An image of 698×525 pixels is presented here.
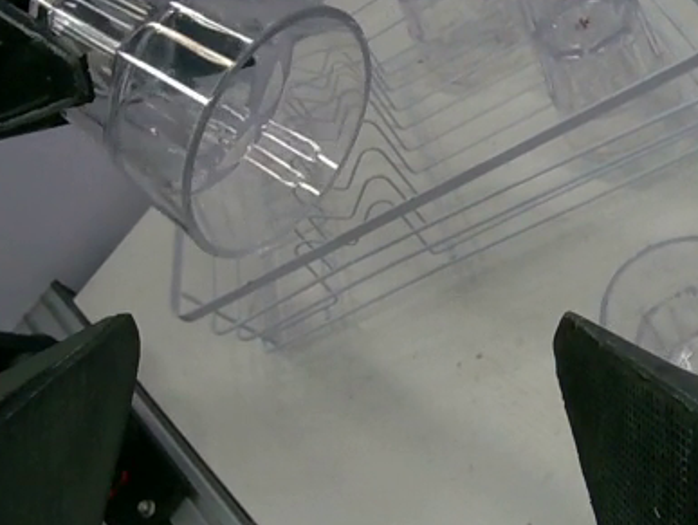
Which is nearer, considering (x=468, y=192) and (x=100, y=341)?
(x=100, y=341)

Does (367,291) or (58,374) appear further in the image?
(367,291)

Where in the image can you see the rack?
(370, 221)

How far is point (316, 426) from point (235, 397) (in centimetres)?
9.2

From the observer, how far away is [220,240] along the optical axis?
22.4 centimetres

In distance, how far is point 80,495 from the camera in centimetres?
11.9

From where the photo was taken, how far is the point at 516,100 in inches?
23.66

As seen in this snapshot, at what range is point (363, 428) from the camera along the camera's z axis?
0.51 meters

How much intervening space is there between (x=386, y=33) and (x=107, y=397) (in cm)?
69.4

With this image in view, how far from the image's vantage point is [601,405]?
123mm

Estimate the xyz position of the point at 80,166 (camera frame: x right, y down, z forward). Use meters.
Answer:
(-0.308, -0.109, 0.805)

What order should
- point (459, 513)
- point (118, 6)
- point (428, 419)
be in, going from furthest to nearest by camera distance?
point (428, 419) → point (459, 513) → point (118, 6)

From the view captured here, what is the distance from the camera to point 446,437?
1.548 feet

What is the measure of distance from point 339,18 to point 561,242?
1.117ft

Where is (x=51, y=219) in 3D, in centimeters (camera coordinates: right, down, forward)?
(-34.1, -5.0, 80.9)

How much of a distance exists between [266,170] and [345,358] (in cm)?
33.4

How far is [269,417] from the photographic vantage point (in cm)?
56.2

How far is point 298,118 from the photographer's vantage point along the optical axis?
0.771 ft
